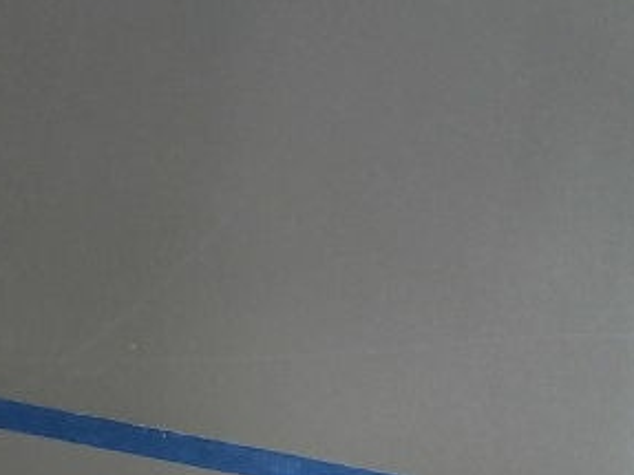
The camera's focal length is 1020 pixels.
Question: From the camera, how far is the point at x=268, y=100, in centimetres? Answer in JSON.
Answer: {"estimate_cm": 32.8}

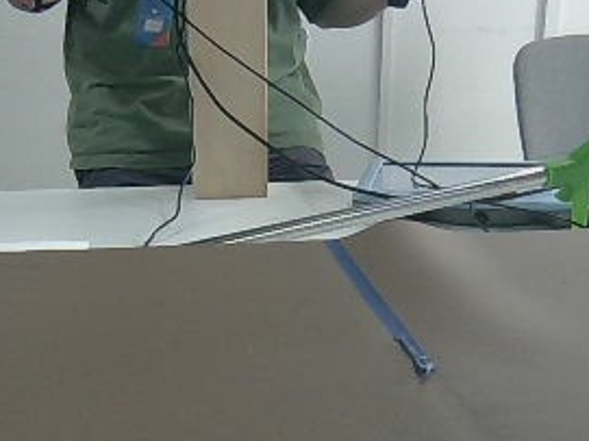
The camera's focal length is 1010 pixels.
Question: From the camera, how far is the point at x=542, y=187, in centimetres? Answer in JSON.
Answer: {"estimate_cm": 103.7}

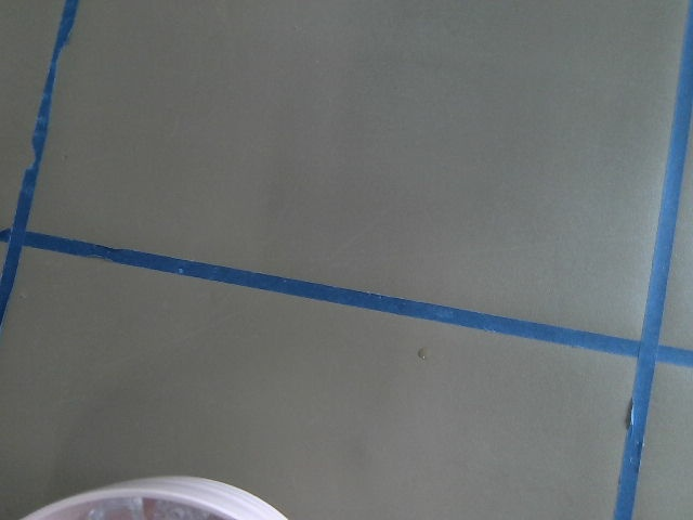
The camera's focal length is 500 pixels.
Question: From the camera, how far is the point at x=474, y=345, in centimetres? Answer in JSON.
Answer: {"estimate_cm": 30.3}

